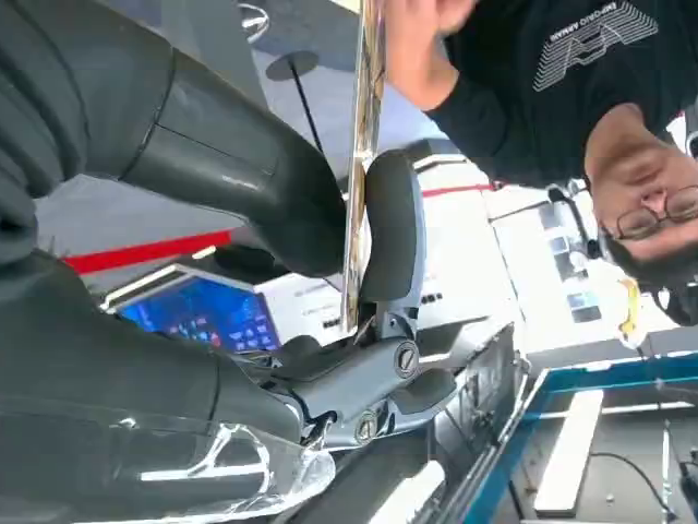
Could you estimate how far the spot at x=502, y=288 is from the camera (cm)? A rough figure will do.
Approx. 491 cm.
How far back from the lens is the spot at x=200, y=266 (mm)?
Approx. 1214 mm.
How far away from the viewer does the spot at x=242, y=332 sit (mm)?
Approx. 4258 mm.
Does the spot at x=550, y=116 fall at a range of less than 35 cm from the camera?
No.
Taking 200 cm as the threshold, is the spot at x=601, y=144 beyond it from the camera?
No.
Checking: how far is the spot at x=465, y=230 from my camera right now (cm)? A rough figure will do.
Approx. 485 cm.
